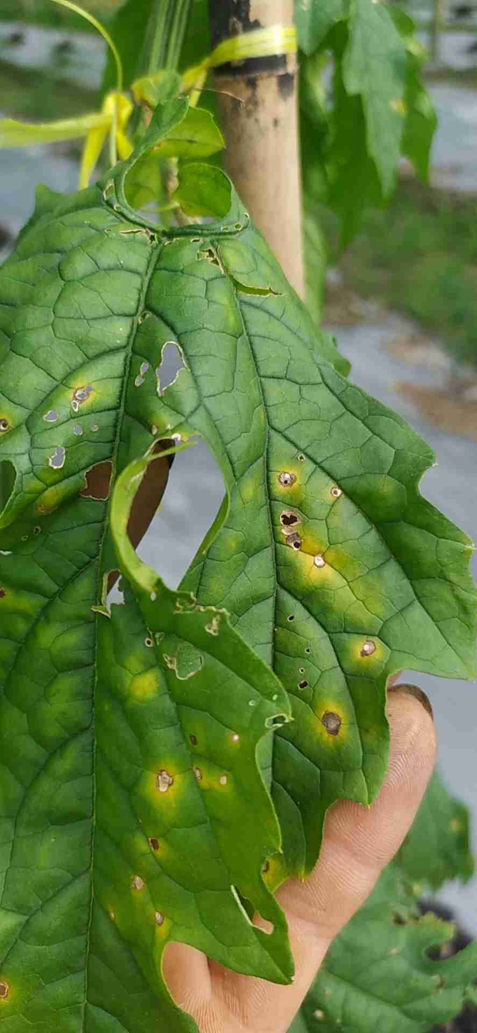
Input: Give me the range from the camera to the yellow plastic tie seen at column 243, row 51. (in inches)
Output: 19.5 inches.
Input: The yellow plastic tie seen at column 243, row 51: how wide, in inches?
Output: 0.4 inches.
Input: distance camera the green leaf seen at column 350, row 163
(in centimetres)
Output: 62.6 centimetres.
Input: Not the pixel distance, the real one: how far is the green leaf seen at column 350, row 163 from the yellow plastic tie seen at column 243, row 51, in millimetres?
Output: 140 millimetres.
